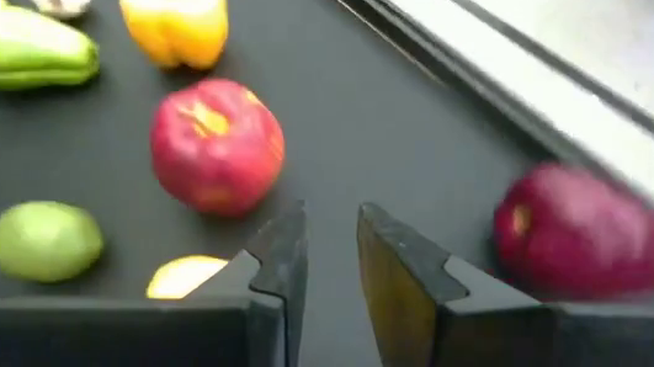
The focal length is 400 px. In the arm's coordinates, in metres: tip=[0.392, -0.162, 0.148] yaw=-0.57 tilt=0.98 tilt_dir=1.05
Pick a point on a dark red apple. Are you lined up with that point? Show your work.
Dark red apple: at (584, 232)
Spot straight below the gripper: (334, 328)
Error right in the image ≈ 0.129 m
Error up in the image ≈ 0.035 m
Image right, in the arm's axes = (cos(yaw), sin(yaw)) = (cos(-0.57), sin(-0.57)) = (0.842, -0.540)
Image up, in the arm's axes = (-sin(yaw), cos(yaw)) = (0.540, 0.842)
Move = error right × image right + error up × image up = 0.129 × (0.842, -0.540) + 0.035 × (0.540, 0.842) = (0.128, -0.040) m
New position = tip + move = (0.392, -0.162) + (0.128, -0.040) = (0.520, -0.202) m
Length of the move = √(0.128² + (-0.040)²) = 0.134 m
Lined up (within 0.02 m)? 0.134 ≥ 0.02, so no
